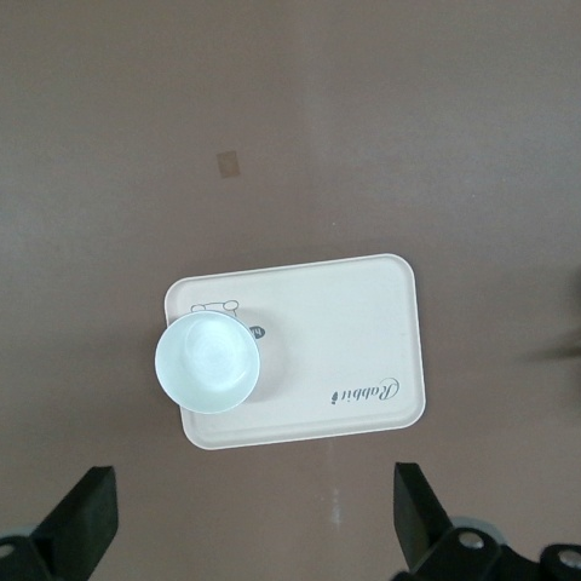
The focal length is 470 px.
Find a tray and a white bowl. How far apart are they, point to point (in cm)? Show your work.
Tray: pixel (333, 323), depth ~ 58.0 cm
White bowl: pixel (206, 357), depth ~ 57.2 cm
Difference across the image ~ 16.1 cm
Depth difference = 58.0 - 57.2 = 0.8 cm
Straight-line distance = sqrt(difference across the image**2 + depth difference**2) = sqrt(16.1**2 + 0.8**2) = 16.1 cm
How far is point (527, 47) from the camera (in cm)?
54.1
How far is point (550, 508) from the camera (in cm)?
60.6
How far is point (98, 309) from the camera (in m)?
0.58
